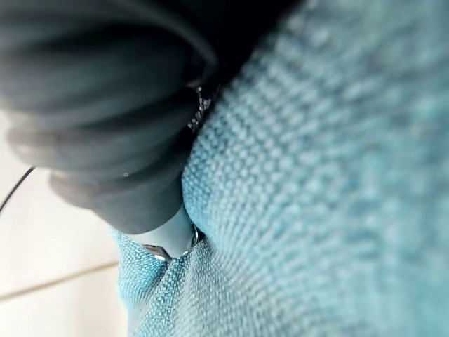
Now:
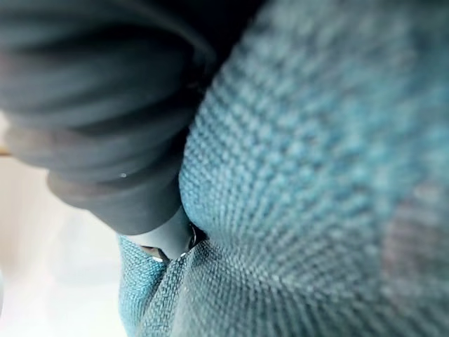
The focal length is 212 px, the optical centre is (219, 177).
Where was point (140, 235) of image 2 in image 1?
on the gripper
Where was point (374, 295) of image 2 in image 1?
out of view
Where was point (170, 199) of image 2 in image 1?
on the gripper
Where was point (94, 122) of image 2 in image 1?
on the gripper
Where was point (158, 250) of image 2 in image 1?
on the gripper
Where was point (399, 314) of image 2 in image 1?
out of view
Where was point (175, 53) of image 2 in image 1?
on the gripper
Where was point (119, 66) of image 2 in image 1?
on the gripper
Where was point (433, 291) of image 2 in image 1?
out of view
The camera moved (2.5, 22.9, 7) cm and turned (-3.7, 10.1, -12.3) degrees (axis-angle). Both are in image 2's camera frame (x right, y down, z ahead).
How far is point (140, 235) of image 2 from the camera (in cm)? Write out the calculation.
In image 1: it moves with the camera, so can't triangulate
Depth by eye ≈ 7.5 cm
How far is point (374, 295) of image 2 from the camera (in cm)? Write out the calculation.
In image 1: out of view, so can't triangulate
Depth by eye ≈ 3.5 cm
